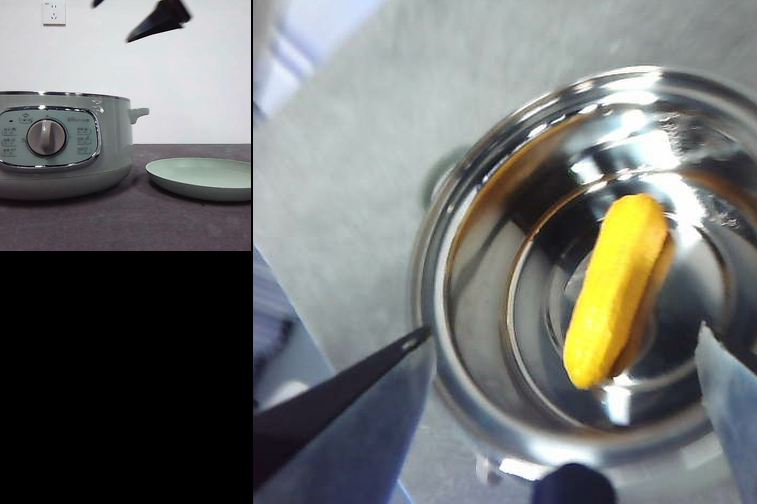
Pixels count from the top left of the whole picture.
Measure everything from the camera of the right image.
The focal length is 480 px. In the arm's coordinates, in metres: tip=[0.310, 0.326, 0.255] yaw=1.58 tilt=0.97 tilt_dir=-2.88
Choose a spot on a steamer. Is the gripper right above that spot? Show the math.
Steamer: pixel (462, 202)
Spot straight below the gripper: (644, 420)
Offset right in the image ≈ -0.112 m
Offset up in the image ≈ 0.145 m
Image right, in the arm's axes = (cos(yaw), sin(yaw)) = (cos(1.58), sin(1.58)) = (-0.009, 1.000)
Image up, in the arm's axes = (-sin(yaw), cos(yaw)) = (-1.000, -0.009)
Move = offset right × image right + offset up × image up = -0.112 × (-0.009, 1.000) + 0.145 × (-1.000, -0.009) = (-0.144, -0.113) m
Target = tip + move = (0.310, 0.326) + (-0.144, -0.113) = (0.166, 0.213) m
Length of the move = √((-0.144)² + (-0.113)²) = 0.183 m
Lined up (within 0.02 m)? 0.183 ≥ 0.02, so no
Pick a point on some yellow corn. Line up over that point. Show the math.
Yellow corn: pixel (617, 290)
Spot straight below the gripper: (644, 420)
Offset right in the image ≈ -0.018 m
Offset up in the image ≈ 0.085 m
Image right, in the arm's axes = (cos(yaw), sin(yaw)) = (cos(1.58), sin(1.58)) = (-0.009, 1.000)
Image up, in the arm's axes = (-sin(yaw), cos(yaw)) = (-1.000, -0.009)
Move = offset right × image right + offset up × image up = -0.018 × (-0.009, 1.000) + 0.085 × (-1.000, -0.009) = (-0.085, -0.019) m
Target = tip + move = (0.310, 0.326) + (-0.085, -0.019) = (0.225, 0.307) m
Length of the move = √((-0.085)² + (-0.019)²) = 0.087 m
Lined up before the move (within 0.02 m)? 0.087 ≥ 0.02, so no
